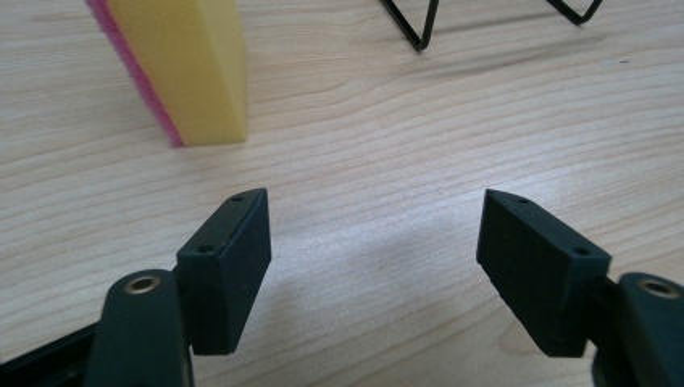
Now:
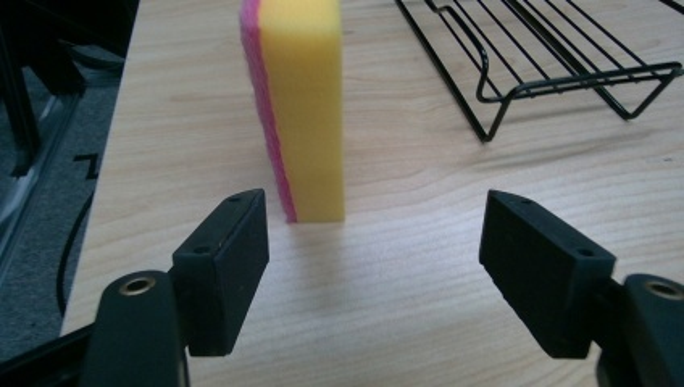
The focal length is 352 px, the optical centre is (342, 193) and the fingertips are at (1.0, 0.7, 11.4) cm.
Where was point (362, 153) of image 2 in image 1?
[273, 69]
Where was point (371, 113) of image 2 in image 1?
[287, 27]
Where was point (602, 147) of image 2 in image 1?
[553, 52]
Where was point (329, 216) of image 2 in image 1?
[226, 140]
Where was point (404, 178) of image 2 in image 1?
[323, 92]
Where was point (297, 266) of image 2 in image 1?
[184, 195]
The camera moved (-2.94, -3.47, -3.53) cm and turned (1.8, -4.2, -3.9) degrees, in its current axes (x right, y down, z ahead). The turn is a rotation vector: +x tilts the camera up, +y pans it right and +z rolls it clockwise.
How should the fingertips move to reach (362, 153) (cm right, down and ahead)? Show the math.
In image 1: (273, 69)
Lens distortion: small
With the camera's turn undone = (273, 69) rotated by (-1.8, 4.2, 3.9) degrees = (308, 79)
Shift in y = 79 - 153 = -74 px
Pixels from centre = 79 - 193 = -114 px
Depth = (focal length * move down - pixels from centre * move ahead) / shift = (352 * (-3.47) - (-114) * (-3.53)) / (-74) = (-1221.44 - 402.42) / (-74) = -1623.86 / (-74) = 21.9 cm
Right of the camera = (x - centre x) * depth / focal length = (362 - 342) * 21.9 / 352 = 1.2 cm
Down from the camera = (y - centre y) * depth / focal length = (153 - 193) * 21.9 / 352 = -2.5 cm
From the fingertips = (right, down, depth) - fingertips = (1.2, -2.5, 21.9) - (1.0, 0.7, 11.4) = (0.2, -3.2, 10.5) cm
Between the fingers? no
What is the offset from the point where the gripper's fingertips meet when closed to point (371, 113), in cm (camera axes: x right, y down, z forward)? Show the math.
In image 1: (287, 27)
Lens distortion: small
With the camera's turn undone = (287, 27) rotated by (-1.8, 4.2, 3.9) degrees = (325, 39)
Shift in y = 39 - 113 = -74 px
Pixels from centre = 39 - 193 = -154 px
Depth = (focal length * move down - pixels from centre * move ahead) / shift = (352 * (-3.47) - (-154) * (-3.53)) / (-74) = (-1221.44 - 543.62) / (-74) = -1765.06 / (-74) = 23.9 cm
Right of the camera = (x - centre x) * depth / focal length = (371 - 342) * 23.9 / 352 = 2.0 cm
Down from the camera = (y - centre y) * depth / focal length = (113 - 193) * 23.9 / 352 = -5.4 cm
From the fingertips = (right, down, depth) - fingertips = (2.0, -5.4, 23.9) - (1.0, 0.7, 11.4) = (1.0, -6.1, 12.5) cm
Between the fingers? no
